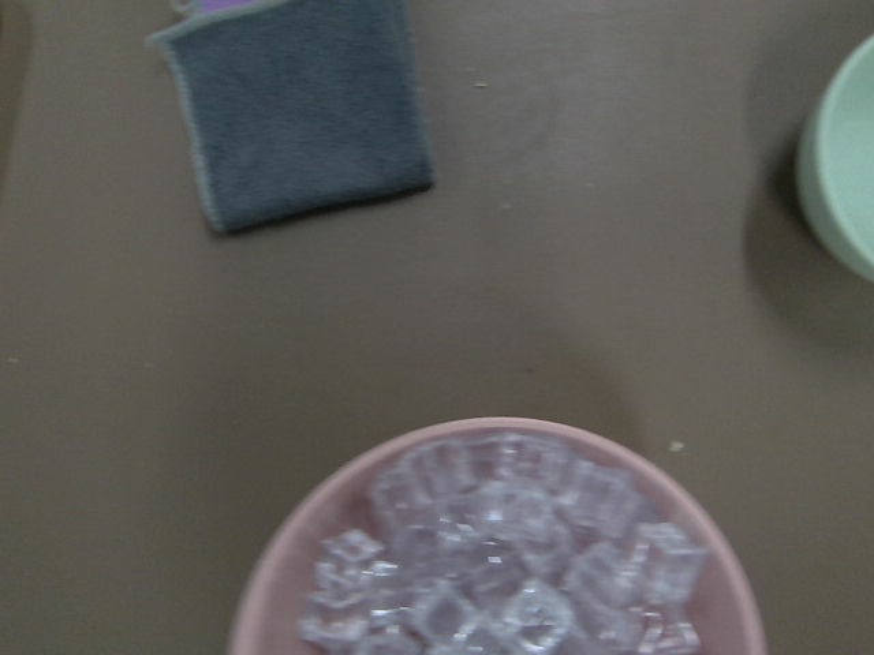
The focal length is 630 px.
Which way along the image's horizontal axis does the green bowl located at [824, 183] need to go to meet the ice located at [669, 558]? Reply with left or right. Left.
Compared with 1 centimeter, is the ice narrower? No.
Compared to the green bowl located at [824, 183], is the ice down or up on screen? Down.
